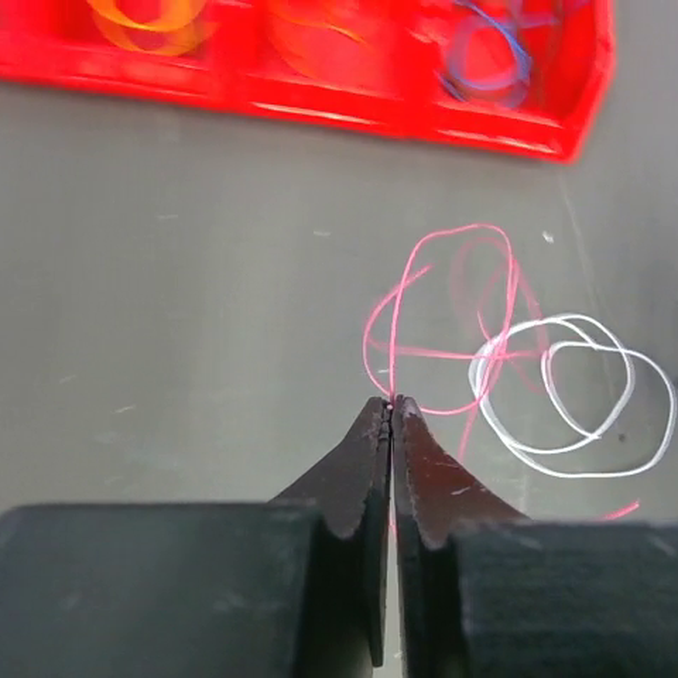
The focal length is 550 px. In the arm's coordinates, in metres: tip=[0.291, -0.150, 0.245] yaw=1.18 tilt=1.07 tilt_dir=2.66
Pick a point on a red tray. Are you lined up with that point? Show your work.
Red tray: at (28, 41)
Going straight down, the gripper lands at: (339, 432)
Offset right in the image: about -0.201 m
Offset up in the image: about 0.236 m
Image right, in the arm's axes = (cos(yaw), sin(yaw)) = (cos(1.18), sin(1.18)) = (0.381, 0.925)
Image up, in the arm's axes = (-sin(yaw), cos(yaw)) = (-0.925, 0.381)
Move = offset right * image right + offset up * image up = -0.201 * (0.381, 0.925) + 0.236 * (-0.925, 0.381) = (-0.295, -0.096) m
New position = tip + move = (0.291, -0.150) + (-0.295, -0.096) = (-0.004, -0.246) m
Distance to move = sqrt((-0.295)^2 + (-0.096)^2) = 0.310 m
Lined up (within 0.02 m)? 0.310 >= 0.02, so no
